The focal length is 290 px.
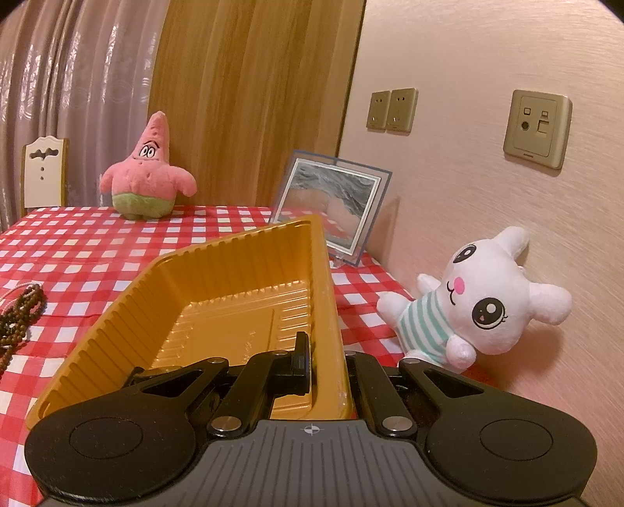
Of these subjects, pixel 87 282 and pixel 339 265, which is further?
pixel 339 265

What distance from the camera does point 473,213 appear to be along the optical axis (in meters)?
0.33

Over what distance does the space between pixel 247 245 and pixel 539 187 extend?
32.6cm

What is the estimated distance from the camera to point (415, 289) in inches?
17.82

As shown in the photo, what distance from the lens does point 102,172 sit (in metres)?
1.22

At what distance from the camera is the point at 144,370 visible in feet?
0.67

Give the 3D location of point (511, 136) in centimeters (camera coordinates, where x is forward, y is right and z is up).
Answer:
(25.5, 23.3, 15.5)

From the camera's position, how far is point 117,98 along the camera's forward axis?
107.1 centimetres

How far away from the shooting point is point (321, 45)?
1.910ft

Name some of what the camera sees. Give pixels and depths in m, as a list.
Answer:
- tilted orange tray (218, 296): 0.319 m

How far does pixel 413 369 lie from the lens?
0.08 m

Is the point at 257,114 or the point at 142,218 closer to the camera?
the point at 142,218

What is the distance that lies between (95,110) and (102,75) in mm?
196

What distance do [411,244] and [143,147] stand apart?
0.59 metres

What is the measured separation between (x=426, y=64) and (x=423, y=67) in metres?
0.01

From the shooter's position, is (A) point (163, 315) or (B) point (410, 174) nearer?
(A) point (163, 315)

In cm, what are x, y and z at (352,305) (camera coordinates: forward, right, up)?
(39.8, 5.6, -4.9)

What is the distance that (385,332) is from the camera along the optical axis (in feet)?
1.14
